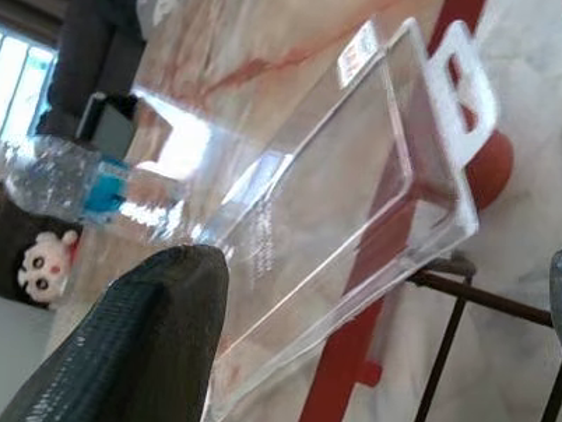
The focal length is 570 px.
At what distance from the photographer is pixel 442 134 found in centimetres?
18.0

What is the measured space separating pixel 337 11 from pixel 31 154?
0.769 feet

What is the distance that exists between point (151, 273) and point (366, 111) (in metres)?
0.158

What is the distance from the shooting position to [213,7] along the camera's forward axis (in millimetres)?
570

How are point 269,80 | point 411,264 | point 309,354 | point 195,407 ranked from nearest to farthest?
point 195,407
point 411,264
point 309,354
point 269,80

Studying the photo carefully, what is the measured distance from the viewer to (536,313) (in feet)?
2.387

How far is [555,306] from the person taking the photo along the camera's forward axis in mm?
93

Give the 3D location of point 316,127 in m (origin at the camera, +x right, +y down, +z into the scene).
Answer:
(0.017, -0.038, 0.255)

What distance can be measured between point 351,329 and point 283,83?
161 millimetres

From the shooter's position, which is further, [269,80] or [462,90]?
[269,80]

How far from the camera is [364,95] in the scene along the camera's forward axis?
0.745ft

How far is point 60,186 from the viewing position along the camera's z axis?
39.7cm

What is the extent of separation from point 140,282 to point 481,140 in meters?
0.121

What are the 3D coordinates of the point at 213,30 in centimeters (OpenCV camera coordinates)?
(-6.2, -16.9, 53.4)

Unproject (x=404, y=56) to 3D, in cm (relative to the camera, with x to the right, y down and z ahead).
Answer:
(4.8, -5.9, 21.0)

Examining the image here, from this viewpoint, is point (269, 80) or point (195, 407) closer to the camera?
point (195, 407)

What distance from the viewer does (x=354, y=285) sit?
0.192 metres

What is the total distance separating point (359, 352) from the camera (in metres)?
0.212

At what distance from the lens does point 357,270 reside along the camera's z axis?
193 millimetres

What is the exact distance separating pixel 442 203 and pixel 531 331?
0.878m

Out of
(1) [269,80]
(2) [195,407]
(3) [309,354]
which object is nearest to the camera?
(2) [195,407]

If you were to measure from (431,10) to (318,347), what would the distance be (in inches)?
5.28

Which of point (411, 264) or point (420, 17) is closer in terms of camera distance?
point (411, 264)
